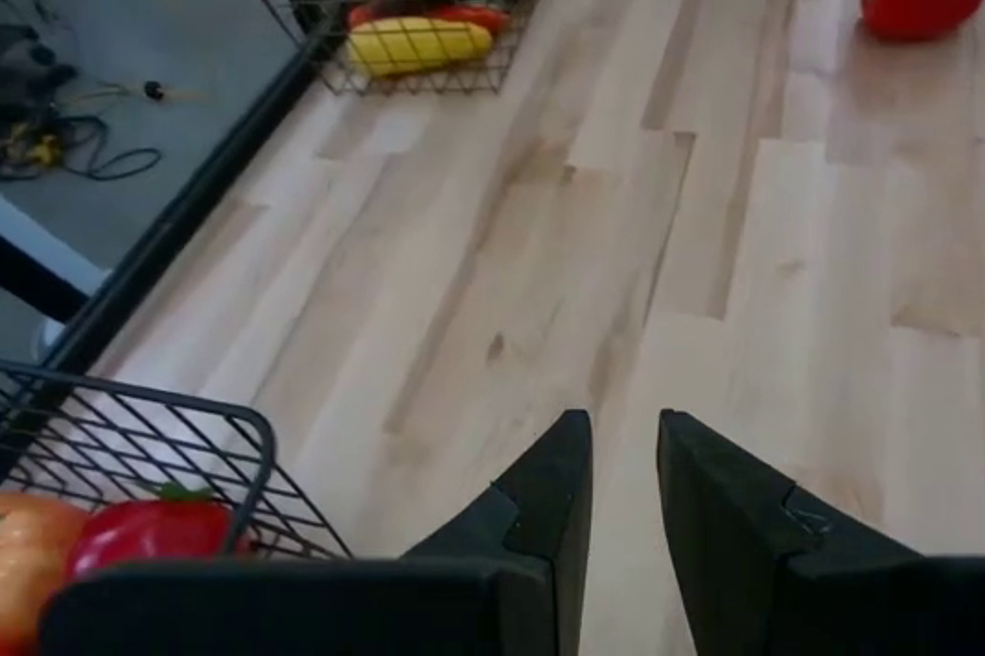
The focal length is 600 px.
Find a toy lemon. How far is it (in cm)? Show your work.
Location: (400, 46)
Edge pixels: (348, 52), (488, 34)
Size in the image = sqrt((488 - 348)**2 + (52 - 34)**2) = 141 px
Physical size ~ 11.9 cm
Distance from the camera = focal length * physical size / size in the image = 600 * 11.9 / 141 = 50.6 cm
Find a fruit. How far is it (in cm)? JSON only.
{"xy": [26, 526], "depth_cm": 28.0}
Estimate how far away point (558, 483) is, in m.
0.076
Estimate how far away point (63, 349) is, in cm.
39.3
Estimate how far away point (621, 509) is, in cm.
29.5
